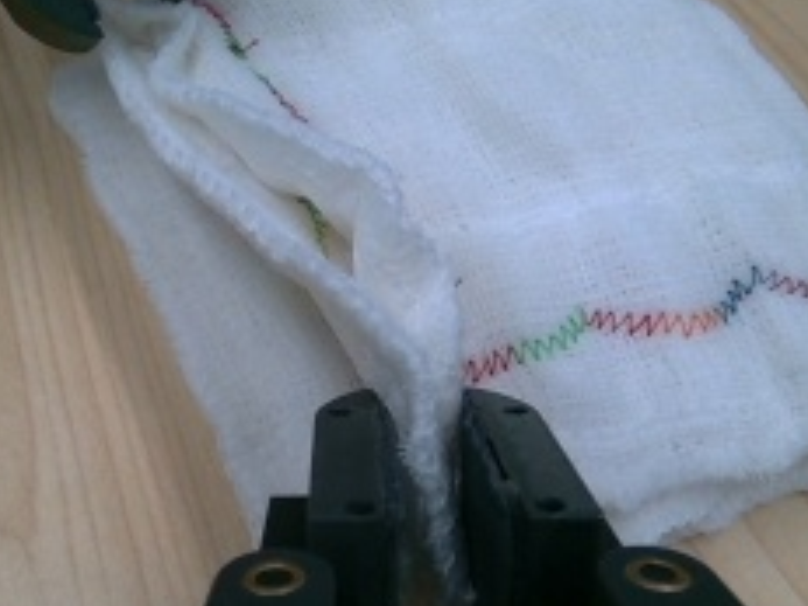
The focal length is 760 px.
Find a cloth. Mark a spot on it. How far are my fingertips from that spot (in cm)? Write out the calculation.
Where the fingertips would meet: pixel (419, 443), depth ≈ 11.2 cm
Cloth: pixel (491, 183), depth ≈ 13.1 cm
Ahead = object depth - fingertip depth = 13.1 - 11.2 = 1.9 cm
Right of the fingertips ≈ 1.4 cm
Down from the fingertips ≈ -4.4 cm
Distance = √(ahead² + right² + down²) = √(1.9² + 1.4² + (-4.4)²) = 5.0 cm
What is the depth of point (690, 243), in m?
0.14
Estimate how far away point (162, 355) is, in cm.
14.0
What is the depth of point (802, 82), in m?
0.20
